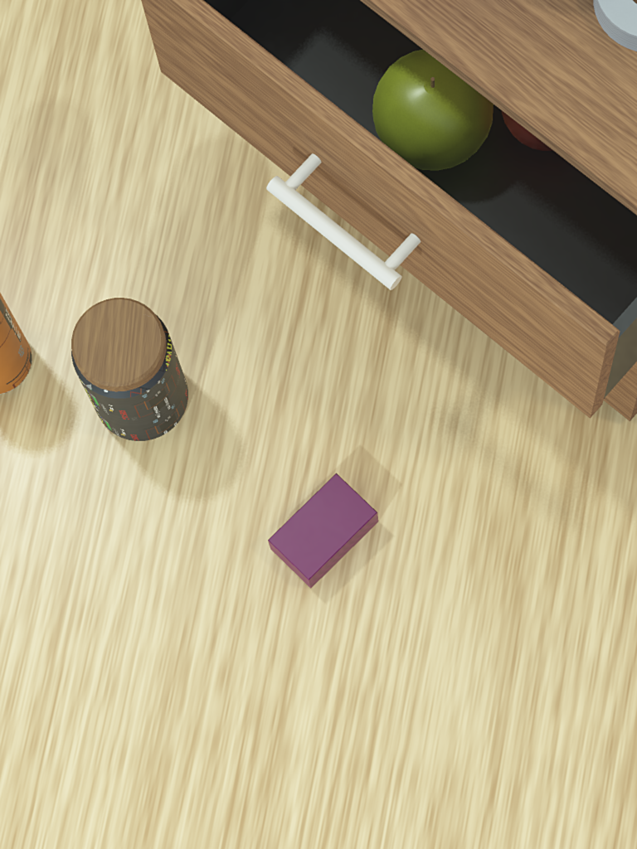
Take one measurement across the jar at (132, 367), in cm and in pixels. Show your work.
Real size ≈ 6.6 cm
Edge pixels: (83, 386), (175, 352)
Size in pixels = sqrt((175 - 83)^2 + (386 - 352)^2) = 98 px
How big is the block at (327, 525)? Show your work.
Real size ≈ 6.9 cm
Edge pixels: (288, 565), (358, 495)
Size in pixels = sqrt((358 - 288)^2 + (565 - 495)^2) = 99 px
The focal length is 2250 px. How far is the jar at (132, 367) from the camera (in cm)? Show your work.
Distance from the camera = focal length * real size / size in pixels = 2250 * 6.6 / 98 = 151.5 cm
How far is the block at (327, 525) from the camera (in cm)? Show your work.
Distance from the camera = focal length * real size / size in pixels = 2250 * 6.9 / 99 = 156.8 cm
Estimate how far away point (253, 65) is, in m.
1.338
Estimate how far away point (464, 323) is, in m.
1.621
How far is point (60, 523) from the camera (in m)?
1.595
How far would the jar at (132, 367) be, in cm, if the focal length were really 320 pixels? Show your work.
Distance from the camera = focal length * real size / size in pixels = 320 * 6.6 / 98 = 21.6 cm
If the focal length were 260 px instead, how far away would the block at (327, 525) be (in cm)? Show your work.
Distance from the camera = focal length * real size / size in pixels = 260 * 6.9 / 99 = 18.1 cm
